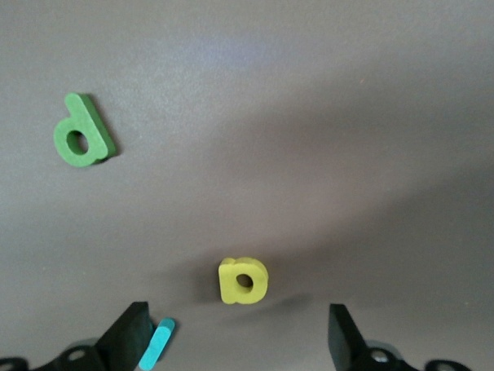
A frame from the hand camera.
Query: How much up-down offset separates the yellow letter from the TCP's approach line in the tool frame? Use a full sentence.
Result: In the gripper frame, the vertical correction needed to align with the yellow letter is 0.02 meters up.
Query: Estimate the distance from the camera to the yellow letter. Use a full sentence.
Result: Judging by eye, the yellow letter is 0.16 meters from the camera.
